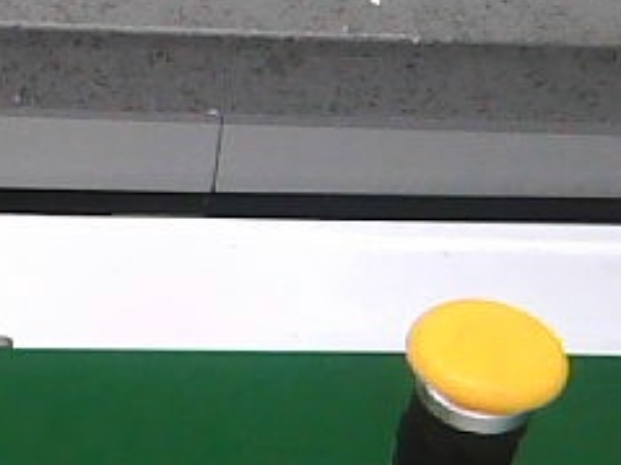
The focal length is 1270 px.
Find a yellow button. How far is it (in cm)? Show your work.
Location: (481, 354)
Endpoints: (409, 357), (565, 357)
Size in pixels = 565 - 409 = 156 px
True size ≈ 3.7 cm
Depth = focal length * true size / size in pixels = 1270 * 3.7 / 156 = 30.1 cm
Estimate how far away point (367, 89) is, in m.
0.545
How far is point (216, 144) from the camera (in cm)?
57.2
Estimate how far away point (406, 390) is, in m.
0.404
